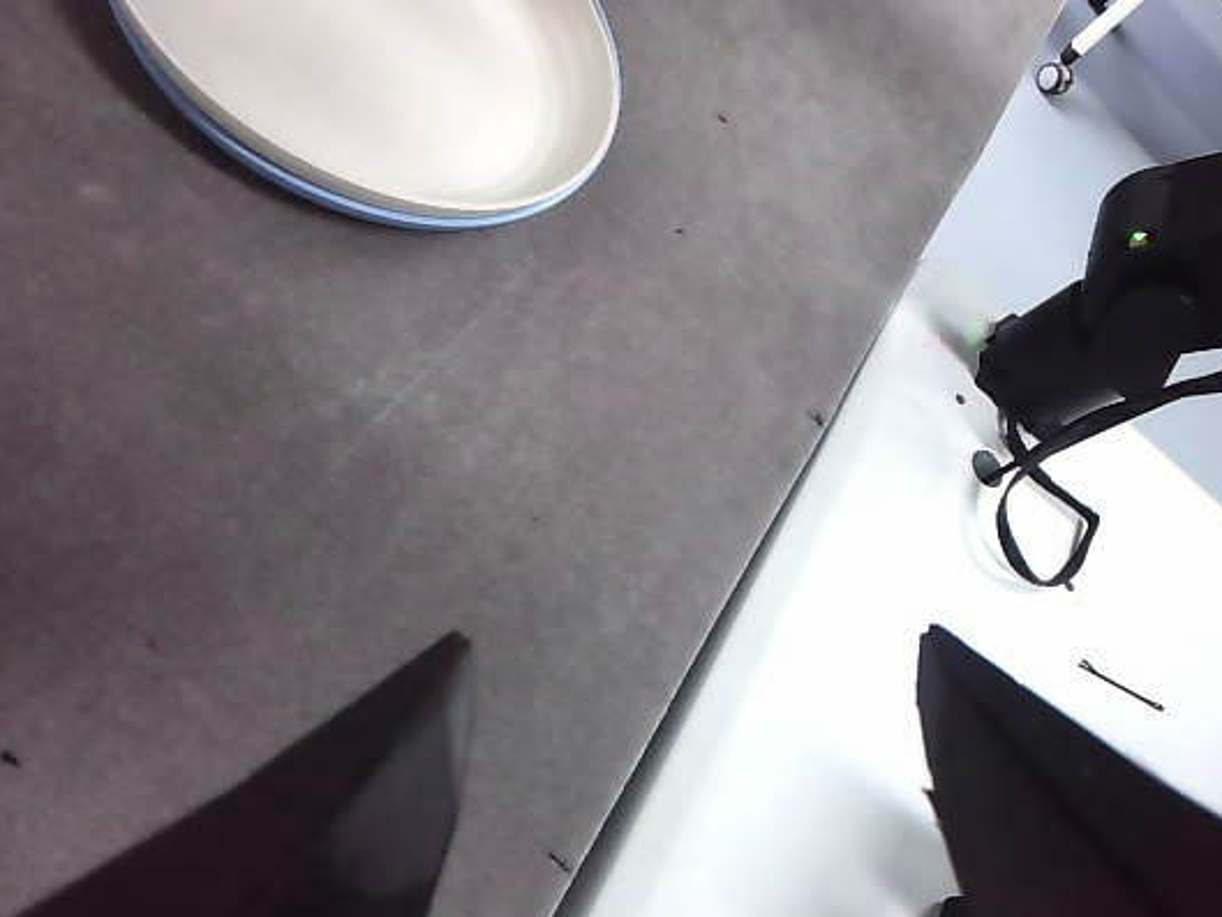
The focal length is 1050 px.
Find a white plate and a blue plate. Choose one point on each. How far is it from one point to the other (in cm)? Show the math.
White plate: pixel (359, 26), depth ~ 42.0 cm
Blue plate: pixel (440, 215), depth ~ 39.1 cm
Gap across the image ~ 8.9 cm
Depth gap = 42.0 - 39.1 = 2.9 cm
Straight-line distance = sqrt(gap across the image**2 + depth gap**2) = sqrt(8.9**2 + 2.9**2) = 9.4 cm
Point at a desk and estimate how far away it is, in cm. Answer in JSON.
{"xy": [292, 502], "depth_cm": 33.6}
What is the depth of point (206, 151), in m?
0.368
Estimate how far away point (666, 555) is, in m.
0.403
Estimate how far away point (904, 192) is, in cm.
57.5
